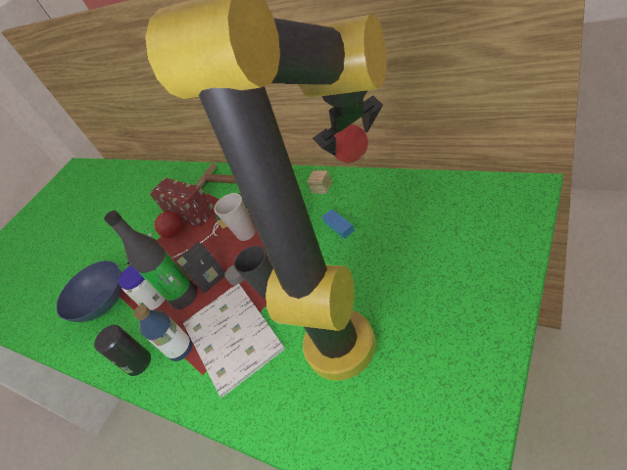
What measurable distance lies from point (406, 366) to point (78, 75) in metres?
1.552

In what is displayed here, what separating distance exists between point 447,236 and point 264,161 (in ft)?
1.841

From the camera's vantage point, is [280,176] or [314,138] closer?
[280,176]

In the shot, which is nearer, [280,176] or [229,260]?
[280,176]

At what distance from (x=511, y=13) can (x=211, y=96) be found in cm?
70.0

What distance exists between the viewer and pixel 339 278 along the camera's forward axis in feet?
2.509

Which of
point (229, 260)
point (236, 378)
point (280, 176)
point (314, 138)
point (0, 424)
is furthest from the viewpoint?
point (0, 424)

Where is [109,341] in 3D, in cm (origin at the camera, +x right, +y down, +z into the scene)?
(-43.2, 22.5, 98.0)

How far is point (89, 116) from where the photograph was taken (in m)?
1.868

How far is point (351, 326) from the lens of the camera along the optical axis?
865mm

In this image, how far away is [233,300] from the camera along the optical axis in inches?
43.13

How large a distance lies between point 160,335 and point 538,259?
30.53 inches

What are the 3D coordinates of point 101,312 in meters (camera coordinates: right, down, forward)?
(-0.538, 0.198, 1.175)

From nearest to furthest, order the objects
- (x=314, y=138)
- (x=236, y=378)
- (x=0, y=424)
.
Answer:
(x=314, y=138)
(x=236, y=378)
(x=0, y=424)

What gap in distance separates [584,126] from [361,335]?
4.822 ft

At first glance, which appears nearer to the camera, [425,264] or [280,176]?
[280,176]

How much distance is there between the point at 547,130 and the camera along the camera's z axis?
1.107 metres

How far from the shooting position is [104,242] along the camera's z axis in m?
1.453

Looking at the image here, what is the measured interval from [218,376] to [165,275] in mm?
266

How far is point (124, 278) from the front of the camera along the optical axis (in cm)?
112.5

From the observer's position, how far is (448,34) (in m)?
1.025

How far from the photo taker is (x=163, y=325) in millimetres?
971

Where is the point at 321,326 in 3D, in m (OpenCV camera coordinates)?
(0.013, 0.150, 0.767)
